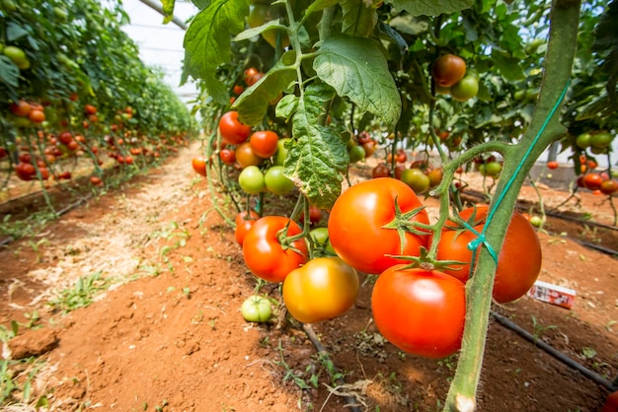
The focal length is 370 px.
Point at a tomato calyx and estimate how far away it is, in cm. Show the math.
Location: (428, 261)
Edge pixels: (388, 255), (464, 263)
Span in the image = sqrt((464 - 388)^2 + (263 - 255)^2) = 76 px
Actual span ≈ 5.6 cm
Distance from the camera = focal length * actual span / span in the image = 370 * 5.6 / 76 = 27.3 cm
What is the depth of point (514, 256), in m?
0.279
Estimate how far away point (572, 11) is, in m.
0.244
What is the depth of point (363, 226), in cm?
30.5
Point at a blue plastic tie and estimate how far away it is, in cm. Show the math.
Location: (503, 193)
Edge pixels: (470, 274), (569, 81)
Span in the image = sqrt((569 - 470)^2 + (274 - 81)^2) = 217 px
Actual span ≈ 14.3 cm
Distance from the camera = focal length * actual span / span in the image = 370 * 14.3 / 217 = 24.4 cm
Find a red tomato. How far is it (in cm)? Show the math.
Location: (508, 257)
Edge pixels: (442, 236), (540, 269)
Span in the image = sqrt((540 - 442)^2 + (269 - 236)^2) = 103 px
Actual span ≈ 8.0 cm
Distance from the camera = focal length * actual span / span in the image = 370 * 8.0 / 103 = 28.7 cm
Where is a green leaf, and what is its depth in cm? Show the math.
Location: (316, 151)
Edge pixels: (310, 86), (321, 207)
Span in the image = sqrt((321 - 310)^2 + (207 - 86)^2) = 121 px
Actual span ≈ 11.5 cm
Distance from the camera = focal length * actual span / span in the image = 370 * 11.5 / 121 = 35.2 cm
